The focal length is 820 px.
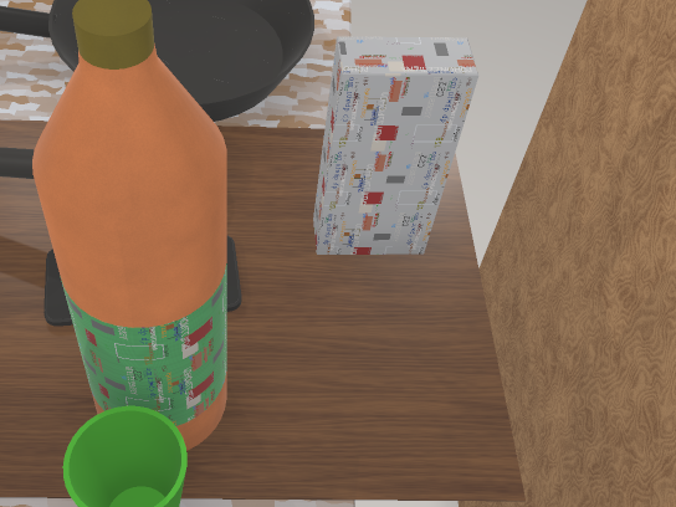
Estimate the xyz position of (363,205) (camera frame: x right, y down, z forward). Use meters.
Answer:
(0.018, -0.035, 0.598)

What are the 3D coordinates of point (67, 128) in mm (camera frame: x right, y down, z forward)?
(-112, -52, 333)

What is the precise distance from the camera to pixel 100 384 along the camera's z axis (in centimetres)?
46.9

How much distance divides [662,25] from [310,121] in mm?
302

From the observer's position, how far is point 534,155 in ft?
3.303

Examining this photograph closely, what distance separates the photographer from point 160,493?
1.667 ft

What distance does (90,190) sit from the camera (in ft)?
1.106

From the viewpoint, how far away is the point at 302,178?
68.9cm

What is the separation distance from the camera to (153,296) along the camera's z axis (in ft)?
1.267

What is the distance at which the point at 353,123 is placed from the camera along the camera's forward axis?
20.94 inches

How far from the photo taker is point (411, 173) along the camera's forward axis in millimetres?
575

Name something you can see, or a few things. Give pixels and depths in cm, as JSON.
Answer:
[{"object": "bottle", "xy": [138, 220], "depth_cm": 34.4}, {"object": "cup", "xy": [128, 477], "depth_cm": 49.9}, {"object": "box", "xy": [389, 141], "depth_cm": 54.8}, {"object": "pan", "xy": [196, 13], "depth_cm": 80.7}]
